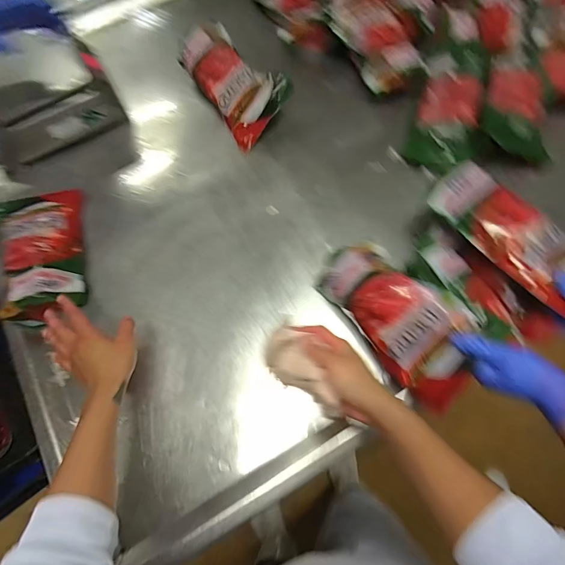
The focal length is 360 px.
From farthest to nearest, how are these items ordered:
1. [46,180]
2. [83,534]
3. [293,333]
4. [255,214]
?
1. [46,180]
2. [255,214]
3. [293,333]
4. [83,534]

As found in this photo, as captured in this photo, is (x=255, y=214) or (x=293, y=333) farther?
(x=255, y=214)

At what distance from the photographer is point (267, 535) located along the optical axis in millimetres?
1105

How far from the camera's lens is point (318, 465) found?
525mm

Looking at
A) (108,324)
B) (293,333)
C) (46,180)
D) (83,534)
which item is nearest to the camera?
(83,534)

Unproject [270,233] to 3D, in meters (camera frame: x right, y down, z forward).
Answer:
(-0.021, -0.090, 0.660)

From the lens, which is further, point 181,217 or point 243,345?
point 181,217

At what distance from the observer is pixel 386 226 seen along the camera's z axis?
0.642 metres

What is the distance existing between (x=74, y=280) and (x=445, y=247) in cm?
61.7

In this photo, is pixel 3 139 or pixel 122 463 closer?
pixel 122 463

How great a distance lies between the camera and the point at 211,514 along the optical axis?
509 millimetres

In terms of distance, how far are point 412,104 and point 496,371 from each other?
1.798ft

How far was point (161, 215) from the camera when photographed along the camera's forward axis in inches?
27.67

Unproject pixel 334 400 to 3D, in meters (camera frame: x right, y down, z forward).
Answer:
(0.063, 0.143, 0.437)

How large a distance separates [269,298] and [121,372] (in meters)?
0.255

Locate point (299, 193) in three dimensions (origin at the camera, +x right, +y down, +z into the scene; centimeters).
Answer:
(3.2, -17.2, 69.5)

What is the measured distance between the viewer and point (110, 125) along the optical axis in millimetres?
772

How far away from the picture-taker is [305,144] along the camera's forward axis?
2.429 ft

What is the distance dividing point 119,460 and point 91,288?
0.958ft

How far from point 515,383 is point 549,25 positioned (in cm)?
75.2

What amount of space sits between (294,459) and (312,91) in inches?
28.12

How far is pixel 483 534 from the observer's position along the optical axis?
31.4cm

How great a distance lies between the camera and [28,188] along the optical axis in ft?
2.523
